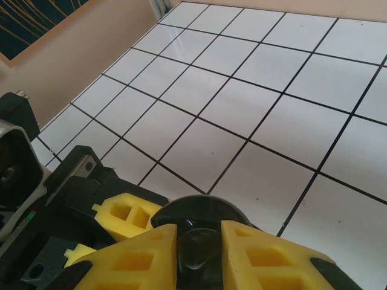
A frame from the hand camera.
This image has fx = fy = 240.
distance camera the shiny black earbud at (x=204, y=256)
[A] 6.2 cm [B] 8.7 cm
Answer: B
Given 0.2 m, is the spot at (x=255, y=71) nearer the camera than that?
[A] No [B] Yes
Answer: A
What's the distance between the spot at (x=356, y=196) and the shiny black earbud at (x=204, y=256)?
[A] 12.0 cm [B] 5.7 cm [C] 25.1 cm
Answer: C
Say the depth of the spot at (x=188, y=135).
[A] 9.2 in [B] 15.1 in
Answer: B
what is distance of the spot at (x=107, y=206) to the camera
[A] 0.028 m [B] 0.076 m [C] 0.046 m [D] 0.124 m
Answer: D
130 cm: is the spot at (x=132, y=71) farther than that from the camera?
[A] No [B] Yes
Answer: A
